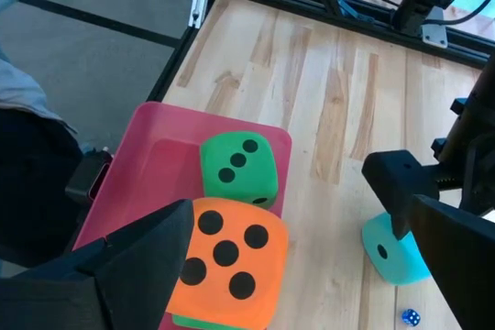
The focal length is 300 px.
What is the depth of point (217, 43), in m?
0.496
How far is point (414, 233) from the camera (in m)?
0.105
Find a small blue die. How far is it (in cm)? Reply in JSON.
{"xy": [408, 315], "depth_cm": 34.8}
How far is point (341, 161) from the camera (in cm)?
43.4
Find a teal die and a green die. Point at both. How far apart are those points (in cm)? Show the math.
Teal die: at (394, 255), depth ≈ 32.0 cm
Green die: at (237, 160), depth ≈ 31.6 cm
Offset across the image ≈ 19.6 cm
Depth offset = 32.0 - 31.6 = 0.4 cm
Total distance = √(offset across the image² + depth offset²) = √(19.6² + 0.4²) = 19.6 cm
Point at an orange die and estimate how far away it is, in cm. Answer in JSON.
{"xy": [225, 294], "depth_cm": 18.6}
